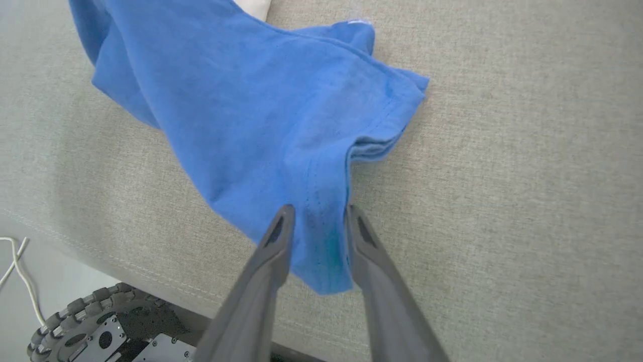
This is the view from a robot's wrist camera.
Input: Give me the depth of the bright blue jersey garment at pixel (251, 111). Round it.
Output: roughly 0.17 meters
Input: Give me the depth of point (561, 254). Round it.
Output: roughly 0.13 meters
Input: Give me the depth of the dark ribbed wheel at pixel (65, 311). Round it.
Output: roughly 0.39 meters
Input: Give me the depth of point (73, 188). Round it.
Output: roughly 0.21 meters
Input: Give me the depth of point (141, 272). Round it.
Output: roughly 0.19 meters
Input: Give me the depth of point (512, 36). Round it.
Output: roughly 0.17 meters
